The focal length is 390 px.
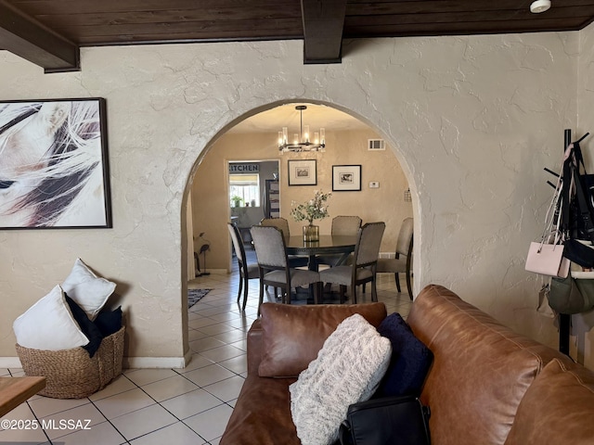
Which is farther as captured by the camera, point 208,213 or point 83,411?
point 208,213

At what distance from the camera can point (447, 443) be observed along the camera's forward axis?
112 centimetres

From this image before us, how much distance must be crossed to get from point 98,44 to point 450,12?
2.24m

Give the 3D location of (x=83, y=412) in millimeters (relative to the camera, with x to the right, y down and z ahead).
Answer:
(-1223, 1085, 2229)

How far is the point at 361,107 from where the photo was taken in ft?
8.40

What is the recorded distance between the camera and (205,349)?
310 centimetres

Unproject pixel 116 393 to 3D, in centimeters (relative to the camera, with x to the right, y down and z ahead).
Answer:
(-113, 107, 243)

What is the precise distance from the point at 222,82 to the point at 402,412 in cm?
222

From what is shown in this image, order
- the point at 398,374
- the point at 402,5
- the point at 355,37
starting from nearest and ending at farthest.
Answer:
1. the point at 398,374
2. the point at 402,5
3. the point at 355,37

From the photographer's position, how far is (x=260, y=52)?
8.46 ft

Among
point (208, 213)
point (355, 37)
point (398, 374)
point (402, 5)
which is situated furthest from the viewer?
point (208, 213)

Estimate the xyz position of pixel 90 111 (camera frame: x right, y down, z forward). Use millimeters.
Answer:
(-1408, -756, 2658)

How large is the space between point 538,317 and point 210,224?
4.83m

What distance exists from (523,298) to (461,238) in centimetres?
58

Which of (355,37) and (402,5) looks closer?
(402,5)

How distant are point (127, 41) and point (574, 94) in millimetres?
2931

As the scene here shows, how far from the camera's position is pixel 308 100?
2615mm

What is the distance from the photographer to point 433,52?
8.29ft

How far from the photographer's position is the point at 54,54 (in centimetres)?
242

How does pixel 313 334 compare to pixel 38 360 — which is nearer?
pixel 313 334

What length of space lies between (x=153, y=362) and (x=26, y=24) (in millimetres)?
2238

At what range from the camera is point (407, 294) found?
15.8ft

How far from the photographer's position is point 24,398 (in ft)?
5.48
